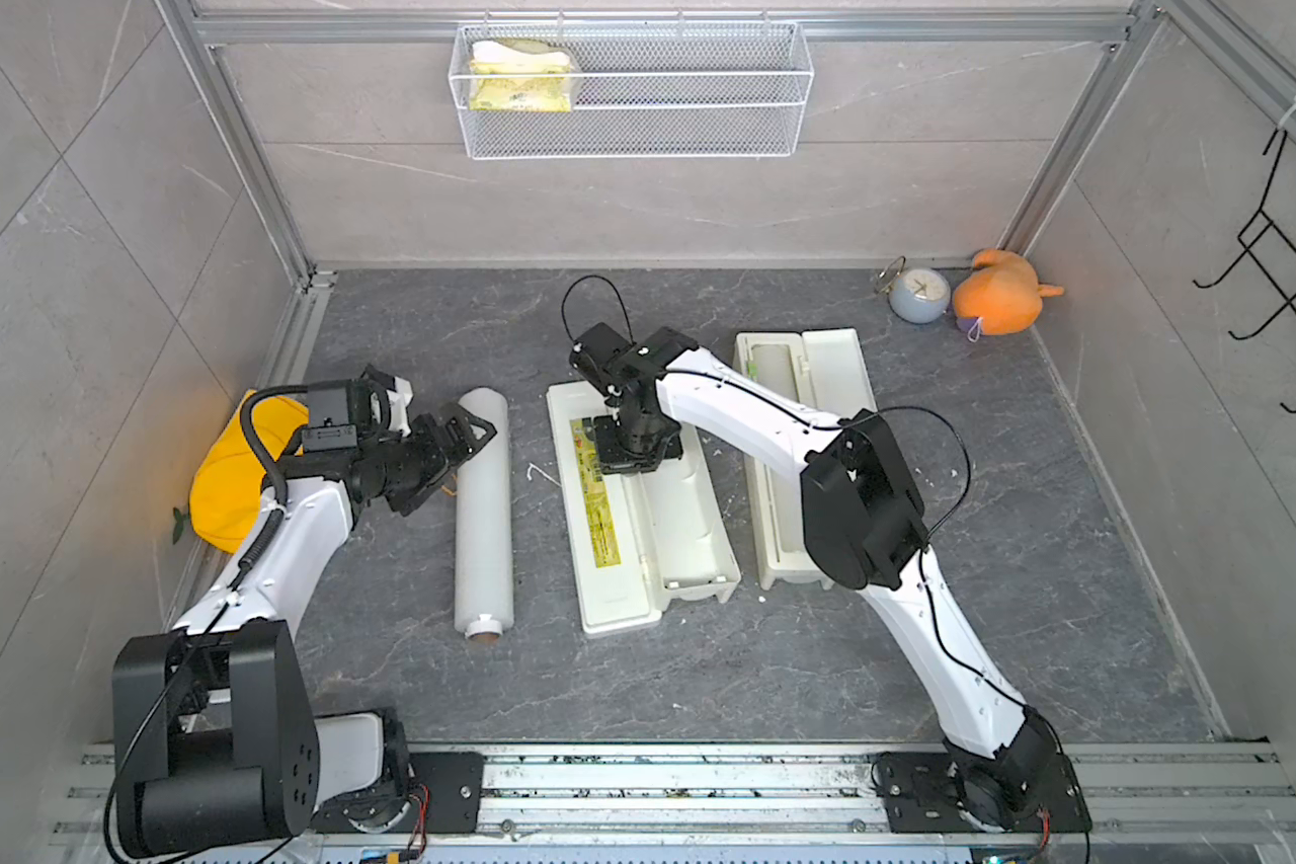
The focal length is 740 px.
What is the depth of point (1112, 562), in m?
0.91
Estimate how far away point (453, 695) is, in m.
0.82
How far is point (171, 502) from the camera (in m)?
0.94
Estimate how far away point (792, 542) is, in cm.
84.7
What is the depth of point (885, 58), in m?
0.99
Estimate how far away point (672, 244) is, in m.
1.24
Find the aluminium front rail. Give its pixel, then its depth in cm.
(536, 794), 76.3 cm
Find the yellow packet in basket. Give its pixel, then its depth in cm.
(505, 75), 88.5 cm
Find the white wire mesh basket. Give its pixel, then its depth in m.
(561, 89), 0.884 m
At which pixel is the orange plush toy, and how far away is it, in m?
(1002, 290), 1.093 m
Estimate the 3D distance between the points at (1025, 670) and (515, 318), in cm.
80.8
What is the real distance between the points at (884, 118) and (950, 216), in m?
0.24
